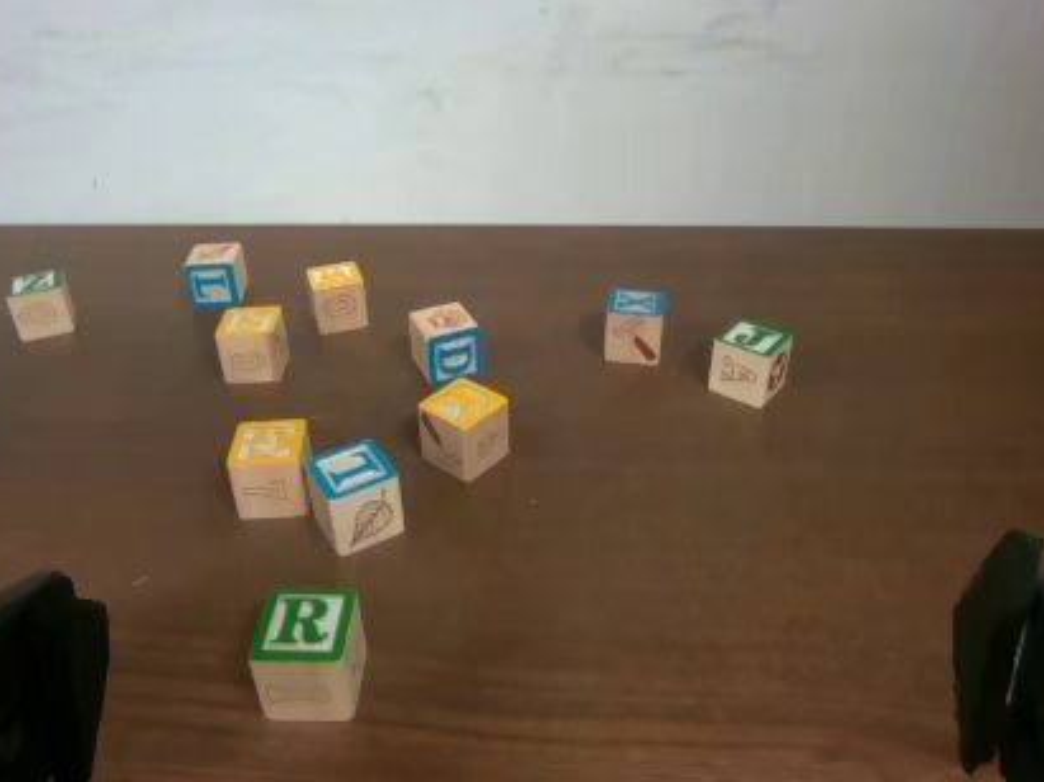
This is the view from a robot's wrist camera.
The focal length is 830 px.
Q1. Width of the green-bordered cube at pixel x=308, y=653 please. (in centimeters) A rough figure will do.
A1. 4cm

Q2. Width of the yellow-faced cube at pixel x=461, y=412 please. (in centimeters) A rough figure will do.
A2. 4cm

Q3. How far would I have to move to get from the yellow-faced cube at pixel x=461, y=412 to the green-bordered cube at pixel x=308, y=653 in a straight line? (in centimeters) A rough figure will do.
A3. 14cm

